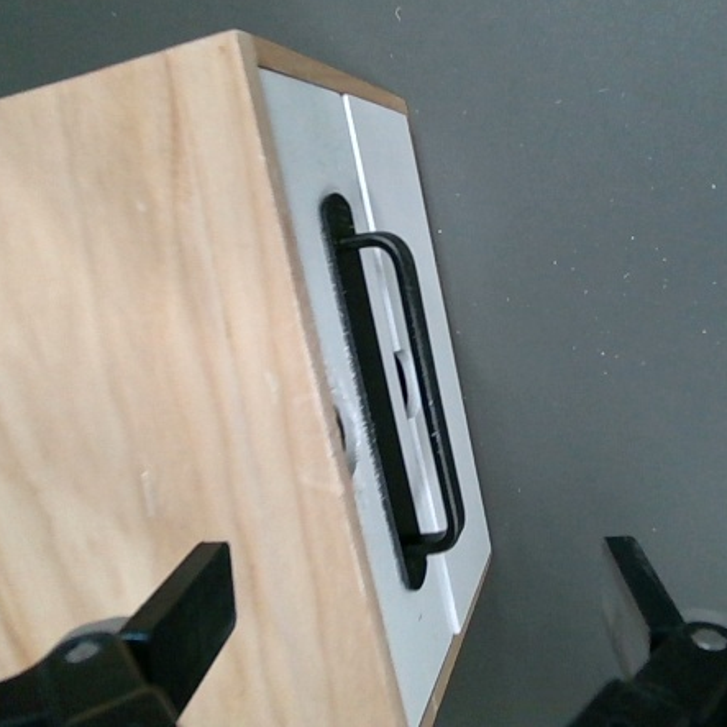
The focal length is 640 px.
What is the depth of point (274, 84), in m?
0.26
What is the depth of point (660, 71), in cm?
40.2
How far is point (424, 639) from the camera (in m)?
0.34
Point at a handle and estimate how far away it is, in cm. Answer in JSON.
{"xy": [347, 242], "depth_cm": 29.8}
